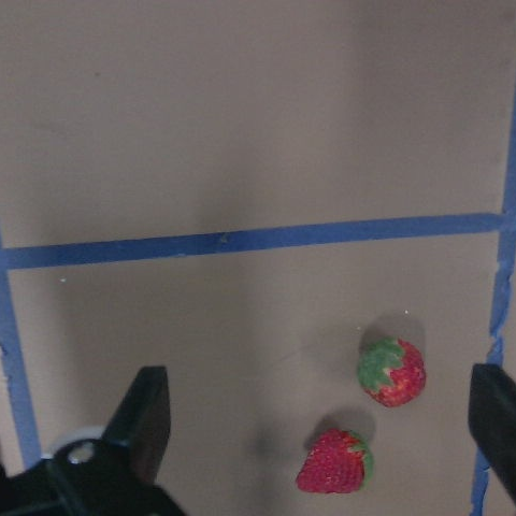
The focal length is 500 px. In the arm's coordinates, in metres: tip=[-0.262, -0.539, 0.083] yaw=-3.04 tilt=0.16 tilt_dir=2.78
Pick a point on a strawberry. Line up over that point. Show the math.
Strawberry: at (339, 464)
Spot straight below the gripper: (284, 291)
Gap right in the picture: about 0.023 m
Gap up in the picture: about -0.082 m
Picture right, in the arm's axes = (cos(yaw), sin(yaw)) = (cos(-3.04), sin(-3.04)) = (-0.995, -0.101)
Picture up, in the arm's axes = (-sin(yaw), cos(yaw)) = (0.101, -0.995)
Move = gap right * picture right + gap up * picture up = 0.023 * (-0.995, -0.101) + (-0.082) * (0.101, -0.995) = (-0.031, 0.079) m
Target = tip + move = (-0.262, -0.539) + (-0.031, 0.079) = (-0.293, -0.460) m
Distance to move = sqrt((-0.031)^2 + 0.079^2) = 0.085 m
Lined up before moving (within 0.02 m)? 0.085 >= 0.02, so no
